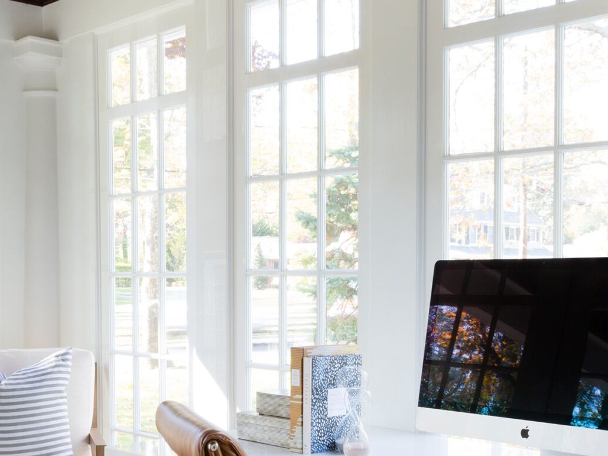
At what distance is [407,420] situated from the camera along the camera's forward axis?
3.11 meters

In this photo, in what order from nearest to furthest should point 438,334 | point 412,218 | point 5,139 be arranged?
point 438,334 < point 412,218 < point 5,139

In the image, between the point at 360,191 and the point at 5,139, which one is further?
the point at 5,139

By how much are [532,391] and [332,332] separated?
1.27 metres

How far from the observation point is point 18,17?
4776 mm

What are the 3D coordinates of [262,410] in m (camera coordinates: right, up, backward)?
(-0.12, -0.52, -2.67)

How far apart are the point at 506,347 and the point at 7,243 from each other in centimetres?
303

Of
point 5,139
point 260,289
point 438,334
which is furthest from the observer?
point 5,139

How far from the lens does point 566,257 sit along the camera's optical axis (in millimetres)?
2760

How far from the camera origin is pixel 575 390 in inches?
84.9

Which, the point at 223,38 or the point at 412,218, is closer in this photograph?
the point at 412,218

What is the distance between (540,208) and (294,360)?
0.89 m

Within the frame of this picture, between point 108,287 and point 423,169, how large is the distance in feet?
6.30

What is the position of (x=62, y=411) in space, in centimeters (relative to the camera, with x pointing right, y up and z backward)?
(-103, -78, -393)

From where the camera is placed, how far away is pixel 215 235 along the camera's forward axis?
12.6 ft

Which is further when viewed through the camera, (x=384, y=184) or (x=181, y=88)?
(x=181, y=88)

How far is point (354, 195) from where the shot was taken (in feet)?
11.1

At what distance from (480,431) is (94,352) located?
2.61 metres

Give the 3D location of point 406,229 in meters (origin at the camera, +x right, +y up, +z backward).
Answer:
(0.33, -0.01, -3.14)

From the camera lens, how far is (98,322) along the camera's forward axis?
4.47 meters

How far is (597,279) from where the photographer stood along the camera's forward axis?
220 cm

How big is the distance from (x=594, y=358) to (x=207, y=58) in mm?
2278

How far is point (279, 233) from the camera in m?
3.62
